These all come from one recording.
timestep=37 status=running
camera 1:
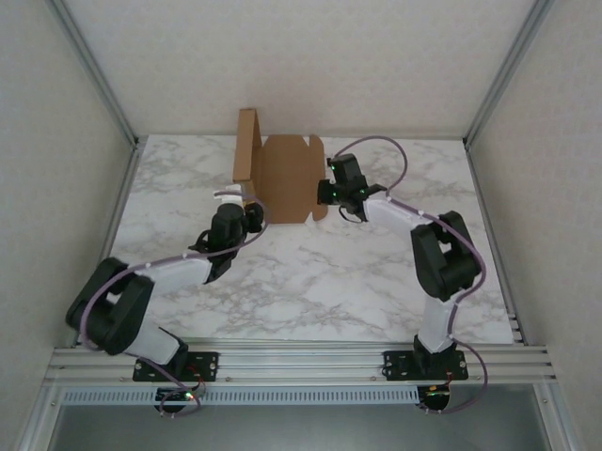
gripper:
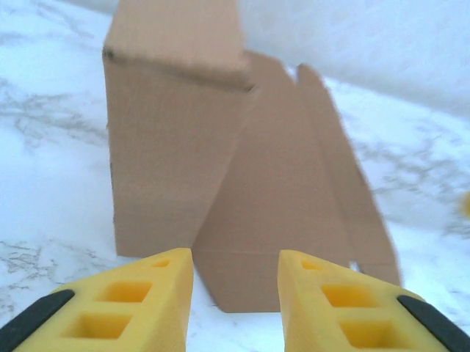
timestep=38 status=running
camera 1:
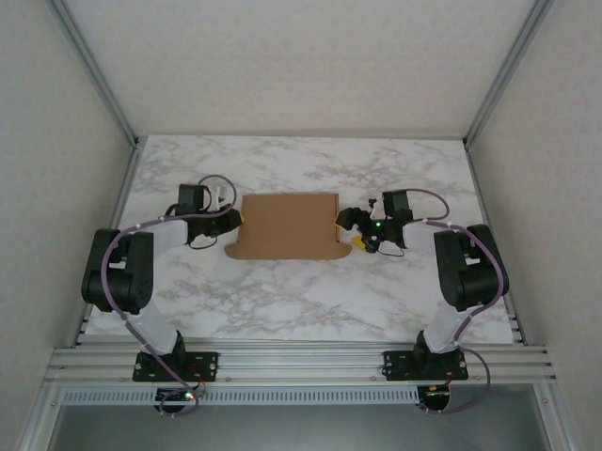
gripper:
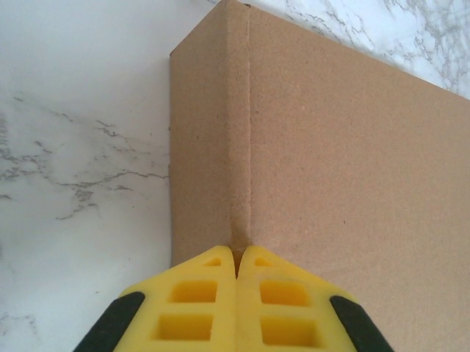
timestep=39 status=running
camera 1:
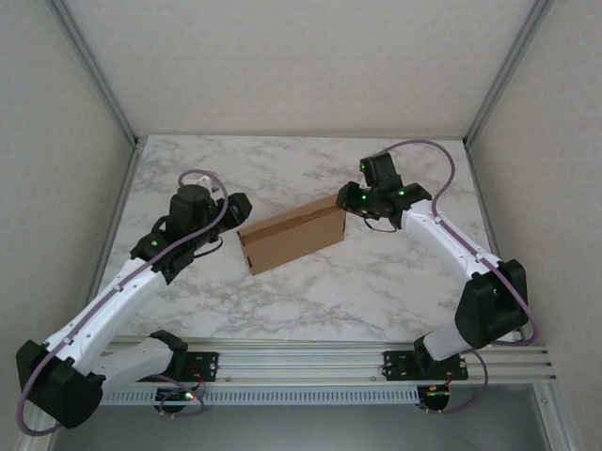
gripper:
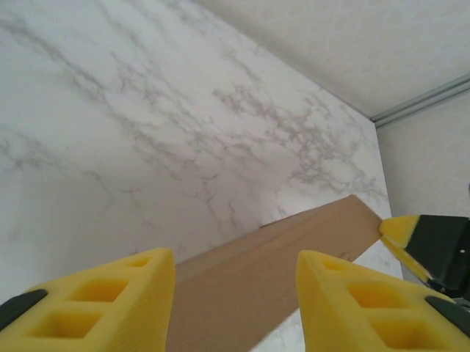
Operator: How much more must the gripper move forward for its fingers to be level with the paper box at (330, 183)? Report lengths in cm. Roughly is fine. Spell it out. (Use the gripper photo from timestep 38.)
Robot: Five centimetres.
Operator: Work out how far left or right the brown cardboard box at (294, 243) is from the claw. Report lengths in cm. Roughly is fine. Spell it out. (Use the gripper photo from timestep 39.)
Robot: Four centimetres to the right.
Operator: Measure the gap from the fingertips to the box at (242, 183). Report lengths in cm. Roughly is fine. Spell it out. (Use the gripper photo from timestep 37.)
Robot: Nineteen centimetres.
